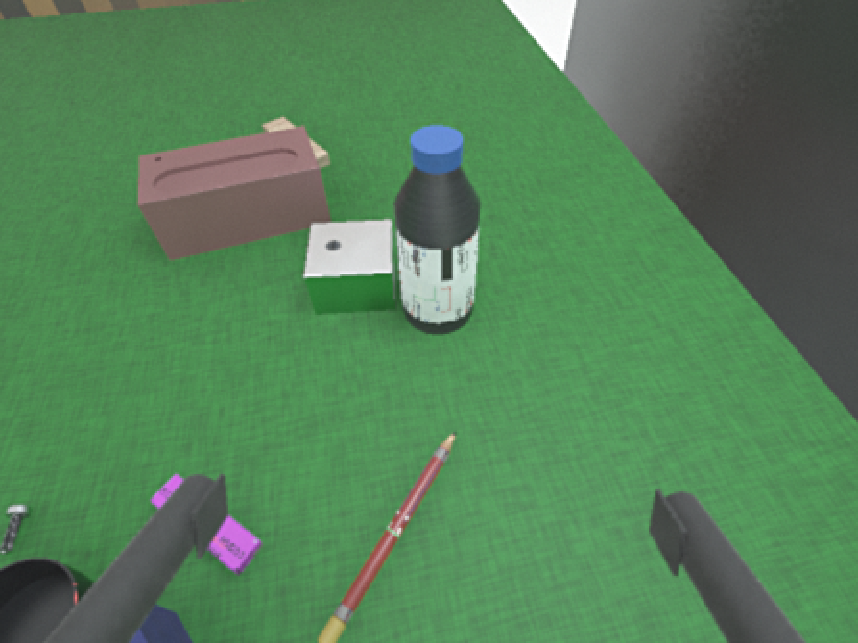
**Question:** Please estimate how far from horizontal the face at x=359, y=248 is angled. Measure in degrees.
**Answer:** 0

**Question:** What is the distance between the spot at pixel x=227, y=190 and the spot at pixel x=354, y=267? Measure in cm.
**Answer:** 14

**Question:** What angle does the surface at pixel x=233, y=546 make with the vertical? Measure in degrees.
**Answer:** 90

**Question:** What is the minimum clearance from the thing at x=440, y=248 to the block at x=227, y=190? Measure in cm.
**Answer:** 12

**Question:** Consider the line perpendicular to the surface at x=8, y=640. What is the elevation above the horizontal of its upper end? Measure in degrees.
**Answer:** 90

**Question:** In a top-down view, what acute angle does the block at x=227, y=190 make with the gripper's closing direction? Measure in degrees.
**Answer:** 22

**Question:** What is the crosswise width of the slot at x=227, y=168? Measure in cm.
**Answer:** 3

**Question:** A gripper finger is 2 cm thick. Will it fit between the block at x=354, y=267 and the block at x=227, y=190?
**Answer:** yes

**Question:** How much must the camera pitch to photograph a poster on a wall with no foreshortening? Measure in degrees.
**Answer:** 51

